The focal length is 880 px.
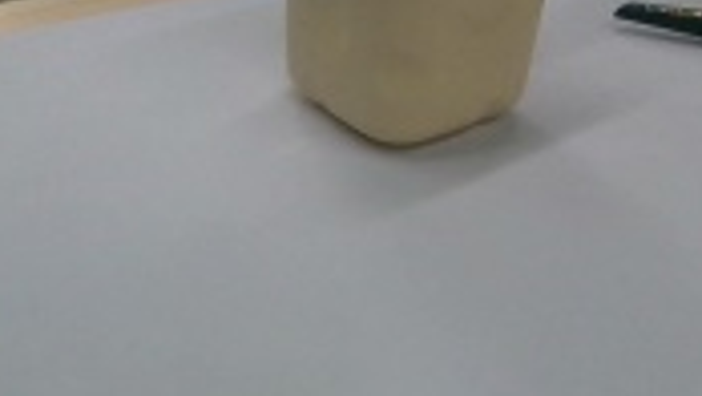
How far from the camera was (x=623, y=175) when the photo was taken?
1.120ft

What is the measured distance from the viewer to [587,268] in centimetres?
29.0

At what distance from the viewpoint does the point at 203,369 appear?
0.783 feet

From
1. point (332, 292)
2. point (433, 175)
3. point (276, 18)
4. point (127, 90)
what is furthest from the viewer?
point (276, 18)

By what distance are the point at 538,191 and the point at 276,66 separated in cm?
13.9

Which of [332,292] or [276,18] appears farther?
[276,18]

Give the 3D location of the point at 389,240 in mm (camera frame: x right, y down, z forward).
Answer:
(12, 15, 296)

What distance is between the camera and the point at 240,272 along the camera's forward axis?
0.28 meters

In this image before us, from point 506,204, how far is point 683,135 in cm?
9.9

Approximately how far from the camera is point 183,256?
0.925 ft

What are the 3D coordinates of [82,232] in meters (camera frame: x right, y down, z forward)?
(-0.090, 0.012, 0.288)

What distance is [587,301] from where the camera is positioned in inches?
10.85

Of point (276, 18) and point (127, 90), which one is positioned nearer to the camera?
point (127, 90)

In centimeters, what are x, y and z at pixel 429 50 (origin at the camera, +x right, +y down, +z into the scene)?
(2.7, -5.2, 31.8)

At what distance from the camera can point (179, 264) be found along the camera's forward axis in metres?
0.28

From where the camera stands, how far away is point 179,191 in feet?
1.03

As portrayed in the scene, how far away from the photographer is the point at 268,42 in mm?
425

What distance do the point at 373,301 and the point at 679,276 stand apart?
10.1 centimetres

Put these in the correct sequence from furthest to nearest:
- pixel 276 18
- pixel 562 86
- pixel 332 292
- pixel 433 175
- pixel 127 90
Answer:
pixel 276 18
pixel 562 86
pixel 127 90
pixel 433 175
pixel 332 292

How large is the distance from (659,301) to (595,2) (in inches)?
10.35

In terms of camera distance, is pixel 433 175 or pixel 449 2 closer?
pixel 449 2

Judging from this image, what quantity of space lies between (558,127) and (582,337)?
13.2 cm

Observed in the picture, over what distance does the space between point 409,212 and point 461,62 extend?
62 millimetres
